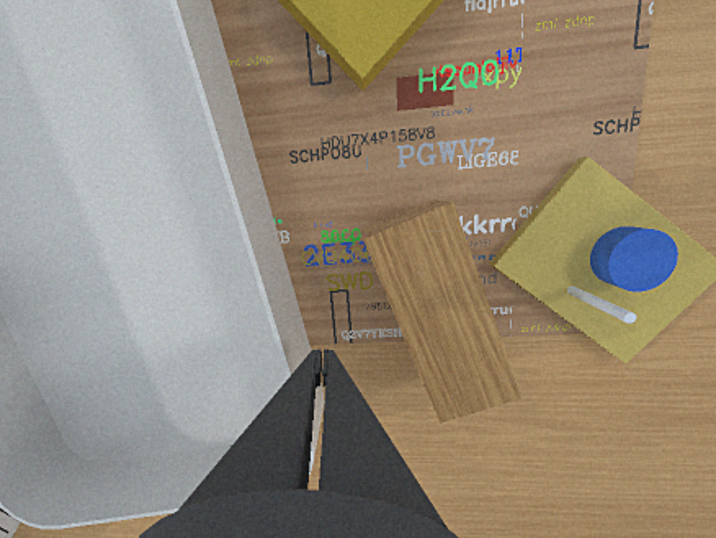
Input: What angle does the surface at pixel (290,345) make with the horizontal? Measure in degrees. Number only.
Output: 89
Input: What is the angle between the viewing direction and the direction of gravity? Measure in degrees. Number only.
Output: 14
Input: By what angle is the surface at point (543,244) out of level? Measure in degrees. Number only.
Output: 0
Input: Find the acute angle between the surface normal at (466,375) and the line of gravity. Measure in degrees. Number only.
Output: 0
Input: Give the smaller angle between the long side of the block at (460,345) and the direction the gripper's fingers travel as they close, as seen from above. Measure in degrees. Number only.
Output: 68
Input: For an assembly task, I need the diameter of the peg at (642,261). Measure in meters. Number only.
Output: 0.03
